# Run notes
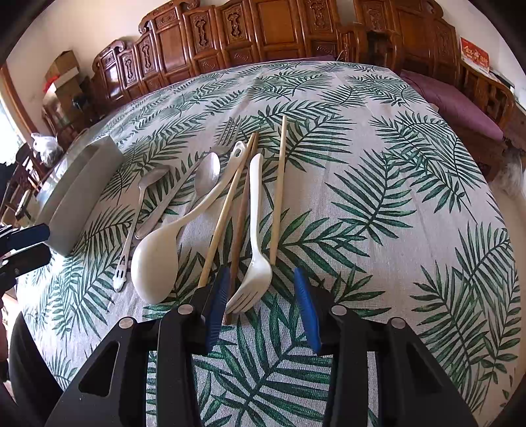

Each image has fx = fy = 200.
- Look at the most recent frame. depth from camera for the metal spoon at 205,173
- 194 mm
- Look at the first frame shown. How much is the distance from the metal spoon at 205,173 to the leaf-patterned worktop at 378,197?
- 163 mm
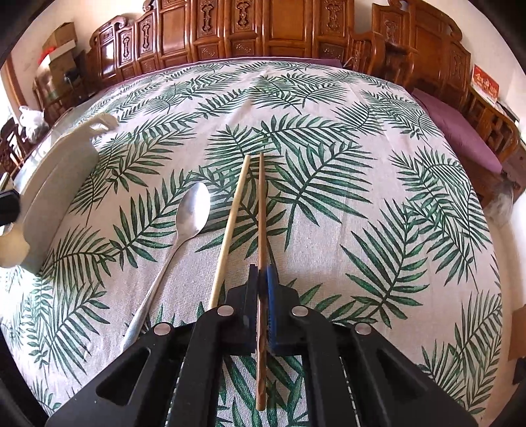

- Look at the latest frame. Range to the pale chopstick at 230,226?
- 146 mm
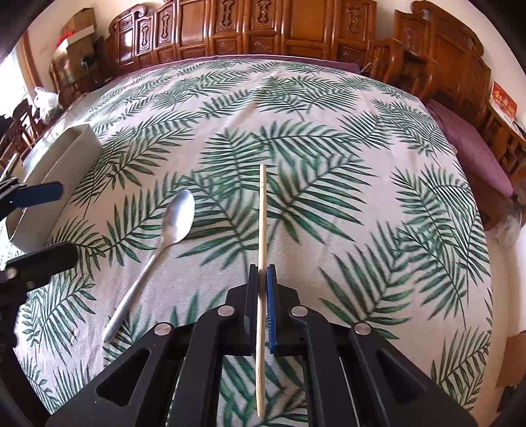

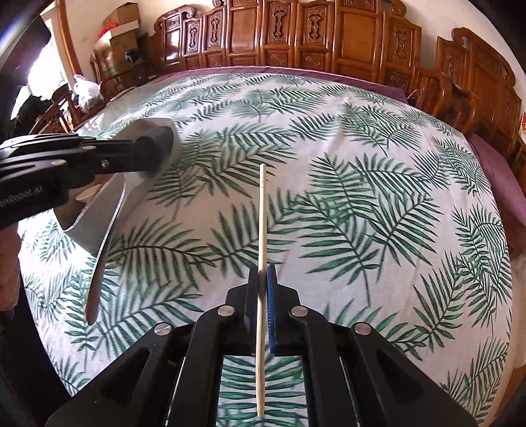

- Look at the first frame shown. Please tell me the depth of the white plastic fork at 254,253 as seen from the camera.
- 139 mm
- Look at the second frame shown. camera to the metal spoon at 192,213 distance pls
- 154 mm
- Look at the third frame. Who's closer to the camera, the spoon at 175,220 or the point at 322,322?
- the point at 322,322
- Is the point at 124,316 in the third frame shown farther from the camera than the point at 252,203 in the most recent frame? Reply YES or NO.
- NO
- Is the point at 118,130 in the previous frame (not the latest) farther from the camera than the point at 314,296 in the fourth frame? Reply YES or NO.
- YES
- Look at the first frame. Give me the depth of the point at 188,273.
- 145 mm
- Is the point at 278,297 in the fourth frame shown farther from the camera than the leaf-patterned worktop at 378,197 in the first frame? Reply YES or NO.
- NO
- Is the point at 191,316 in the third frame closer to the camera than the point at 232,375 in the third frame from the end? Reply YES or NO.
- NO
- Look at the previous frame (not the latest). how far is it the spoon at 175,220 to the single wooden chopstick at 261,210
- 70 mm
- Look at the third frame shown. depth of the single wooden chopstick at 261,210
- 151 mm
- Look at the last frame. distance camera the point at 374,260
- 161 mm
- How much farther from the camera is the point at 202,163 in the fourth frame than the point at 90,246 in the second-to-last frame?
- 107 mm
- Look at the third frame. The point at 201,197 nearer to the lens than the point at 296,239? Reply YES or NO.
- NO
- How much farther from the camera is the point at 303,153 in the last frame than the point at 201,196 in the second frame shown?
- 99 mm
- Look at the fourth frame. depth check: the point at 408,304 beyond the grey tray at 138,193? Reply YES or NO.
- NO
